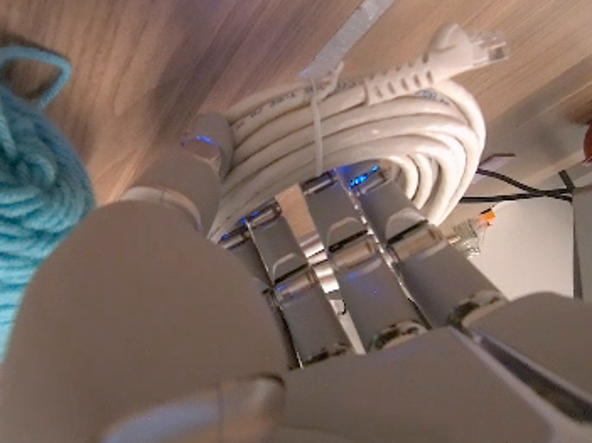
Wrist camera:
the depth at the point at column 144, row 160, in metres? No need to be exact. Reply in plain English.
Along the camera's viewing axis, the point at column 144, row 160 is 0.23 meters out.
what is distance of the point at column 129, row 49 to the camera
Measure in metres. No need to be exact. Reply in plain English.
The point at column 129, row 49 sits 0.16 meters from the camera.
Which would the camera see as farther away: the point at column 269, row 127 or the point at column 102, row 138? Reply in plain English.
Checking the point at column 269, row 127 against the point at column 102, row 138, the farther from the camera turns out to be the point at column 102, row 138.
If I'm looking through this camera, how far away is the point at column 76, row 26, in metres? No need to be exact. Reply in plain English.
The point at column 76, row 26 is at a depth of 0.15 meters.
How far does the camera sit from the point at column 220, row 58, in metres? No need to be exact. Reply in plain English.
The z-distance from the camera to the point at column 220, row 58 is 0.19 meters.
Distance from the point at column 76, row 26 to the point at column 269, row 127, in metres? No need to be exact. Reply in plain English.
The point at column 269, row 127 and the point at column 76, row 26 are 0.09 meters apart.
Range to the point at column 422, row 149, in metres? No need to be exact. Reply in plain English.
The point at column 422, row 149 is at a depth of 0.14 meters.
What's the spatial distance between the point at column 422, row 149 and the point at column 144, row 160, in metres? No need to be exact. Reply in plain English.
The direct distance between the point at column 422, row 149 and the point at column 144, row 160 works out to 0.17 meters.
